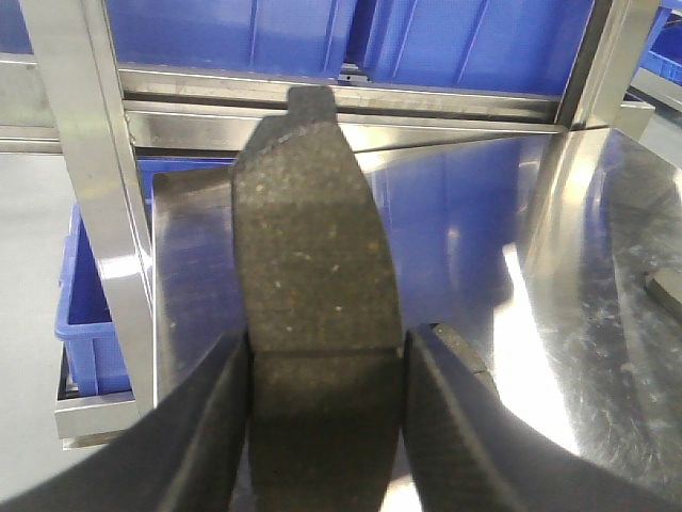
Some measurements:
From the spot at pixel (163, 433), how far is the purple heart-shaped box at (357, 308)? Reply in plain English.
I can't find the purple heart-shaped box in this picture.
From the camera, how far is the spot at pixel (676, 283)? Reply in plain English.
Around 444 mm.
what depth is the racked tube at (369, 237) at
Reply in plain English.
This photo doesn't show any racked tube.
Find the table and give the pixel.
(597, 267)
